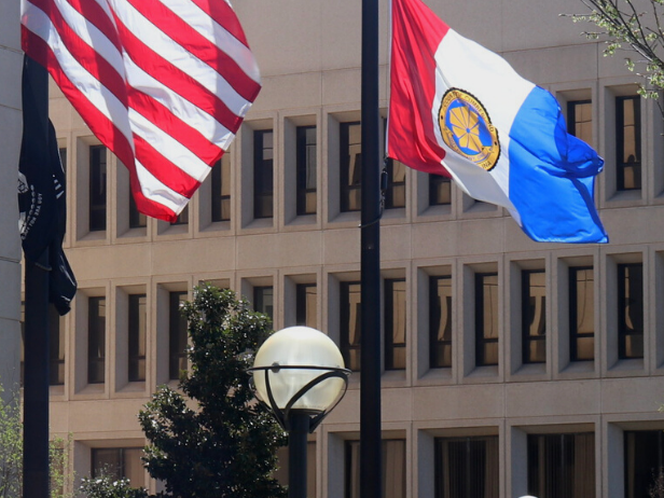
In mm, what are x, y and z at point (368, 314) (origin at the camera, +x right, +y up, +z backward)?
(292, -532, -18439)

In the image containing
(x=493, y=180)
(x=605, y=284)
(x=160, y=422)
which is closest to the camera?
(x=493, y=180)

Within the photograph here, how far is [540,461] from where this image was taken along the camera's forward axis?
57.7 metres

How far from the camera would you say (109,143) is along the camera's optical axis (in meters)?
13.8

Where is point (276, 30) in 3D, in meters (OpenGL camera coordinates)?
(-1.51, 5.95, -61.01)

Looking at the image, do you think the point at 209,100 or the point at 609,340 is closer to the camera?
the point at 209,100

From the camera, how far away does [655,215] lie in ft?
184

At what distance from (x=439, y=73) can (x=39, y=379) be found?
29.6 feet

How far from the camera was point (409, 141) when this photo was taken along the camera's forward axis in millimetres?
20498

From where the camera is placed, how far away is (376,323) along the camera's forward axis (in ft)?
61.1

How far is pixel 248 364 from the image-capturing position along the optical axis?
38734 millimetres

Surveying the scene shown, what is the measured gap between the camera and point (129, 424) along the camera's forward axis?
61267 mm

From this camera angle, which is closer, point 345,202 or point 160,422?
point 160,422

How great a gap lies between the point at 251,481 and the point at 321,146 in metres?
22.4

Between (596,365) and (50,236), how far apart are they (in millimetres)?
44735

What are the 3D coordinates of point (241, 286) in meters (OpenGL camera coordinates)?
(-2.44, -1.01, -60.89)

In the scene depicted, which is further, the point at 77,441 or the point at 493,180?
the point at 77,441

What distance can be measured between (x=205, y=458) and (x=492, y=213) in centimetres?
2072

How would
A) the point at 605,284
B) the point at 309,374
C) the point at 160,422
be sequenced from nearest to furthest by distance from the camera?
the point at 309,374
the point at 160,422
the point at 605,284

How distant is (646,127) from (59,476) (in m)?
23.6

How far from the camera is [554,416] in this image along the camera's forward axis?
57.0m

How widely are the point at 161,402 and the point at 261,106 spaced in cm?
2302

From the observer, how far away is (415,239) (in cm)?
5906
